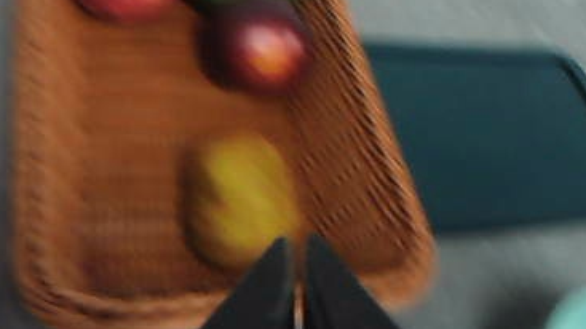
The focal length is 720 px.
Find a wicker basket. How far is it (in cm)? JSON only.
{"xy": [112, 98], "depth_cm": 41.5}
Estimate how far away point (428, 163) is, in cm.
48.5
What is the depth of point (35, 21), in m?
0.367
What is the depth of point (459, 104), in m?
0.536
